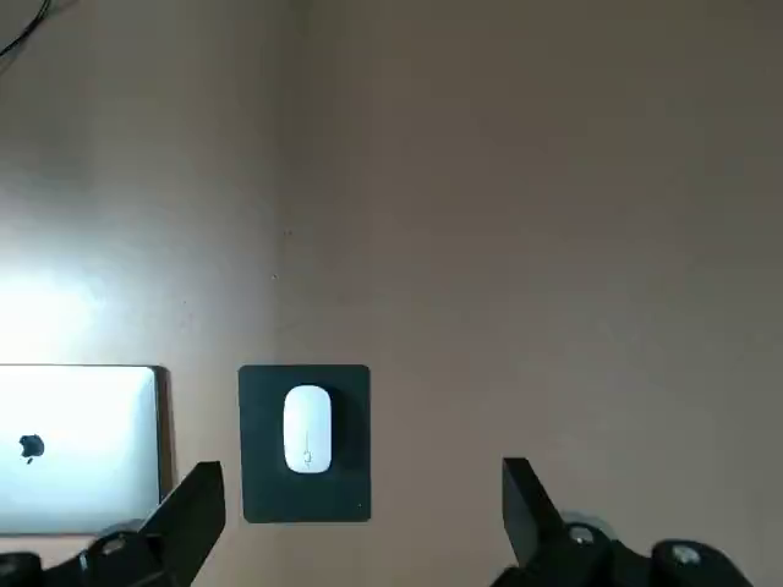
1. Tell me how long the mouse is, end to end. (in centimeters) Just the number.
10.7
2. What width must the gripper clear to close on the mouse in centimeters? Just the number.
5.8
